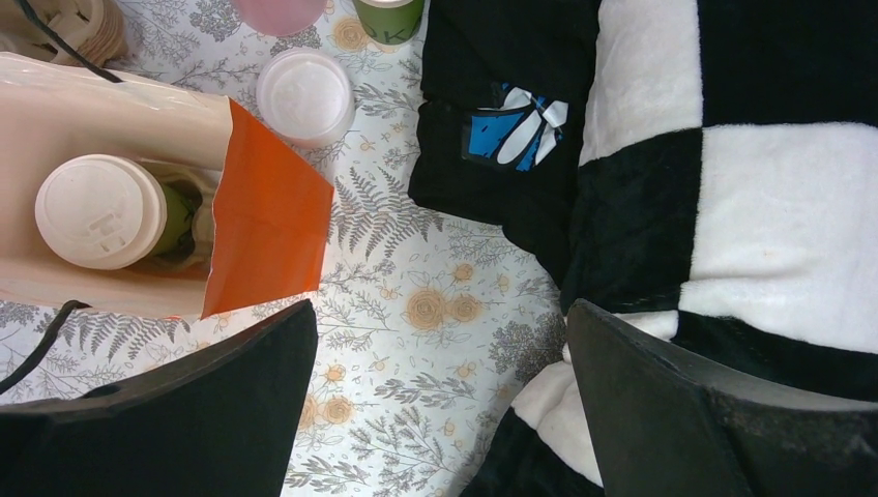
**Question:** Quick one: lateral offset from the jaws to the orange bag at [71, 114]?
**Answer:** left by 262 mm

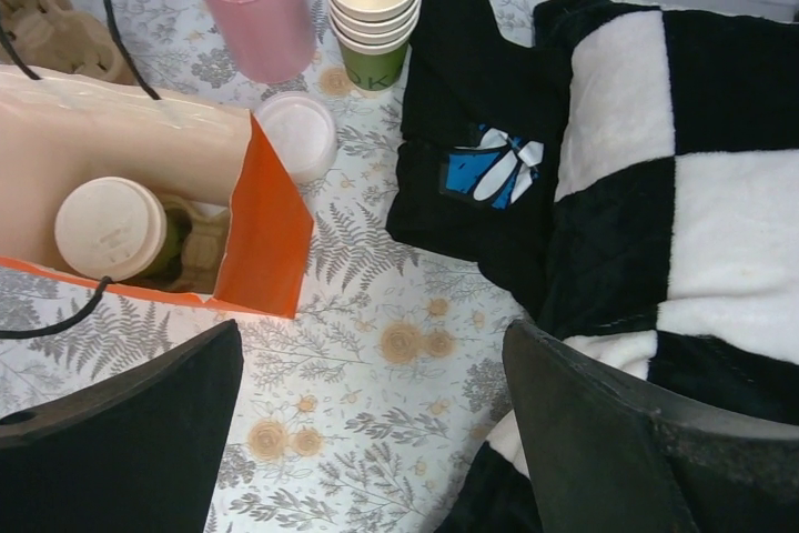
**Question:** Quick one: lateral offset from the jaws to the orange bag at [8, 138]?
**Answer:** left by 267 mm

